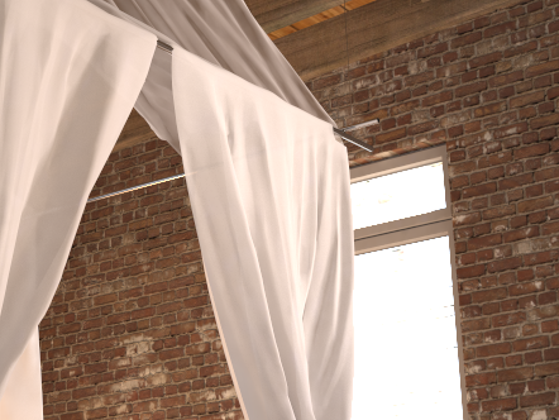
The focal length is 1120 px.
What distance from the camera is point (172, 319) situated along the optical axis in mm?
6435

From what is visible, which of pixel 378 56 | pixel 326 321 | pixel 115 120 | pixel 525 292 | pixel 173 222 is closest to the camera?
pixel 115 120

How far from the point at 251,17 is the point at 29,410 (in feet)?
6.12

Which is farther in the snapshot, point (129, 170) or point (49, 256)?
point (129, 170)

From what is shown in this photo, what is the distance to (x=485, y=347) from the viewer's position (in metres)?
5.23

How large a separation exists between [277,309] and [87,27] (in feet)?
3.18

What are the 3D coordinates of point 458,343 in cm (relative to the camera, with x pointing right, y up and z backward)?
(88, -65, -541)

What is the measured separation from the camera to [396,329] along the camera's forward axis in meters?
5.66

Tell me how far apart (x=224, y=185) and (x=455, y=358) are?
258 cm

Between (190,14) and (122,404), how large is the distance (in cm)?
342

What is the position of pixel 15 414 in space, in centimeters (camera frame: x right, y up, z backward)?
(-102, -80, -451)

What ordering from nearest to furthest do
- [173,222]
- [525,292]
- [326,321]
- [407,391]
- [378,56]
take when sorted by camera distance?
1. [326,321]
2. [525,292]
3. [407,391]
4. [378,56]
5. [173,222]

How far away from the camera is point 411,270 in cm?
568

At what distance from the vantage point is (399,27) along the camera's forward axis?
19.2ft

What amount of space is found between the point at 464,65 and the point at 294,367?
277cm

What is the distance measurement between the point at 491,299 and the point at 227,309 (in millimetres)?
2360

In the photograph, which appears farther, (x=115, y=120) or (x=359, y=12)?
(x=359, y=12)

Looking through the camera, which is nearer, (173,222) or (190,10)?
(190,10)

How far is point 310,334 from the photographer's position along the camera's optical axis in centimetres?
351

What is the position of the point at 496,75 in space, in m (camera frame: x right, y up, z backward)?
(1.07, 0.67, -5.52)

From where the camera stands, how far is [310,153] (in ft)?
11.9

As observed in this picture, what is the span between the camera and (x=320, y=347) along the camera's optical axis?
3.49 meters

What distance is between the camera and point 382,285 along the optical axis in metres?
5.76
